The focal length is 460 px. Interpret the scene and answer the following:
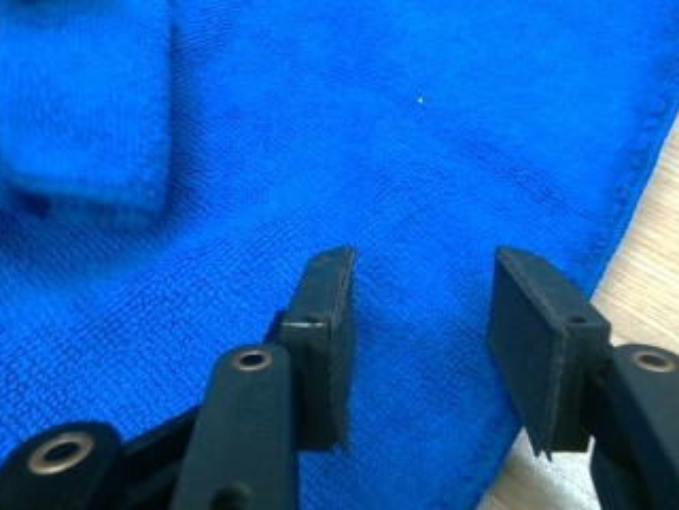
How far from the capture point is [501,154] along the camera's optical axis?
0.401 ft

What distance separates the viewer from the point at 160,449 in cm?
6.5

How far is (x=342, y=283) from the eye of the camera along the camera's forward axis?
0.083 m

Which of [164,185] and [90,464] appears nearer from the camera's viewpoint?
[90,464]

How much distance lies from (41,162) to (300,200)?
65mm

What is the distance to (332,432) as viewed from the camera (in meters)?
0.072

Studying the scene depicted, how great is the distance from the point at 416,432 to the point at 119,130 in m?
0.108

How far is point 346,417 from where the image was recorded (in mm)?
79

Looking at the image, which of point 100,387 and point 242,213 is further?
point 242,213

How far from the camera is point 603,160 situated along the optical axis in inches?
4.67

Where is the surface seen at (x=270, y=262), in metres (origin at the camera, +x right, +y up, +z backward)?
(-0.016, -0.002, -0.109)

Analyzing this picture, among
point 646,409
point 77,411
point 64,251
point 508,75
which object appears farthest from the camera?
point 508,75

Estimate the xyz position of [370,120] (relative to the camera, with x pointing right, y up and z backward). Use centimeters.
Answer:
(0.9, 4.0, -13.8)

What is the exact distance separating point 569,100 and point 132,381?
0.138m

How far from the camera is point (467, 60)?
15.0 cm

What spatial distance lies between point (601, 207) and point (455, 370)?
0.057 meters

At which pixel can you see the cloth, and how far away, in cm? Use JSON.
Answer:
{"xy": [359, 137], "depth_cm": 13.4}

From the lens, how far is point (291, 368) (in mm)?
71
